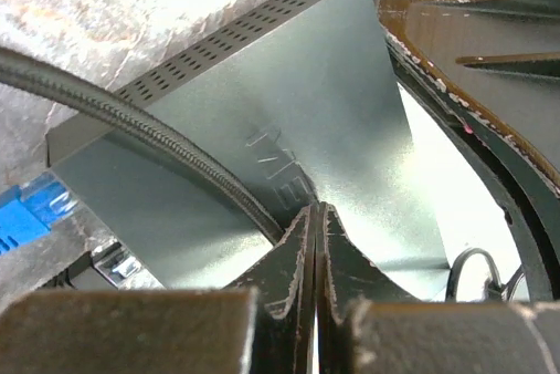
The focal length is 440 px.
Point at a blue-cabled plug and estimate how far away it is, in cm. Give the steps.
Pixel: (21, 216)
Edges: (0, 194), (22, 244)
Span in the image = sqrt((22 - 0)^2 + (244 - 194)^2) = 55 px
True span ≈ 1.5 cm
Distance = focal length * true span / span in the image = 440 * 1.5 / 55 = 12.0 cm
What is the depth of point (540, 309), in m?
0.033
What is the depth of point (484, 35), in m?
0.136
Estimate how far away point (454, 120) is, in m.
0.140
